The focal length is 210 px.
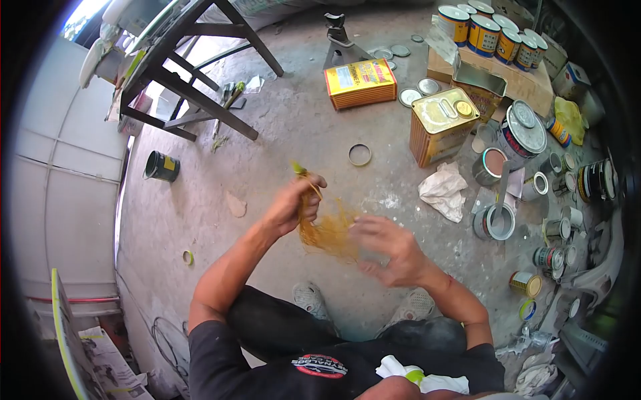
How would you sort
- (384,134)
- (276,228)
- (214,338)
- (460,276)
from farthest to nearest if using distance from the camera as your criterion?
(384,134) > (460,276) > (276,228) > (214,338)

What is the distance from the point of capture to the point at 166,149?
1.209 m

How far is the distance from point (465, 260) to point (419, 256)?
1.375ft

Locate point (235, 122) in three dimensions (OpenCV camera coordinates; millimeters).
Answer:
(-356, -325, 710)

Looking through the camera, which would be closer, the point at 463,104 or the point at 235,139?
the point at 463,104

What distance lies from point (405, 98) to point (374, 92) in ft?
0.463

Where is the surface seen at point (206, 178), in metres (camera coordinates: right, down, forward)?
(-0.638, -0.138, 0.965)

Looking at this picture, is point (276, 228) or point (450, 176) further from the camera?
point (450, 176)

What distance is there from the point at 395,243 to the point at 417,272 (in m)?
0.062

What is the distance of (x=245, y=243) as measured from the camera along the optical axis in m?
0.326

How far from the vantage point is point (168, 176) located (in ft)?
3.367

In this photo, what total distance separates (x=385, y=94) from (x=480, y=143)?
15.83 inches

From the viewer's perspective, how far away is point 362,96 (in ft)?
2.221

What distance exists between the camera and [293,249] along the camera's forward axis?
0.743 meters

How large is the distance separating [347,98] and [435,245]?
0.597 m

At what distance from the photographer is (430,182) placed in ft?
1.867

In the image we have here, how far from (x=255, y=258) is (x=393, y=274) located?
234 millimetres

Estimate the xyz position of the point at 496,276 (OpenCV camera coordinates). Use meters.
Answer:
(0.576, 0.244, 0.478)

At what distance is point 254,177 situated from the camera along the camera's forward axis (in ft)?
2.809

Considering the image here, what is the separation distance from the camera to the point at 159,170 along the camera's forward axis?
3.109ft

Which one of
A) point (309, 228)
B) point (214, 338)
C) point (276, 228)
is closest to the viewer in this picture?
point (214, 338)

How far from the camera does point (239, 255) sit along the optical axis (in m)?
0.323

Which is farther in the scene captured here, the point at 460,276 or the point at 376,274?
the point at 460,276
